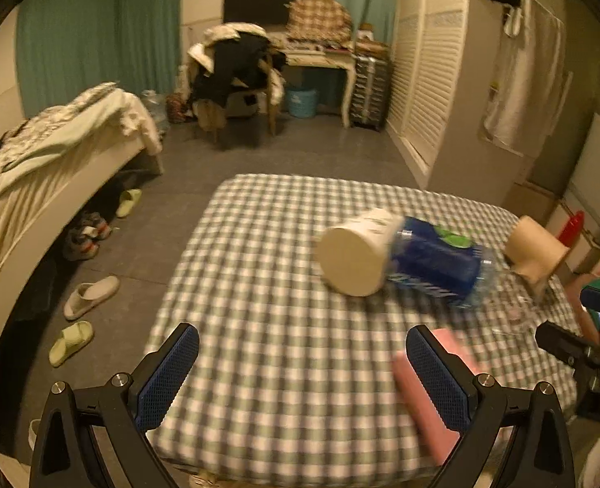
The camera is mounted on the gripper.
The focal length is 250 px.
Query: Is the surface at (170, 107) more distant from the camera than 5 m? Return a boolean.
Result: False
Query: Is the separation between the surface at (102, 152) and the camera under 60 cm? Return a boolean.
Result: False
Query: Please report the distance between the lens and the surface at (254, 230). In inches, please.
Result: About 11.8 in.
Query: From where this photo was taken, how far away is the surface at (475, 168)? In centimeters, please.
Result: About 112.2 cm.
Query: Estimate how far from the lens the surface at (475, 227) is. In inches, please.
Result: About 13.3 in.
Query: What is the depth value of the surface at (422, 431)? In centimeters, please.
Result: About 14.0 cm.
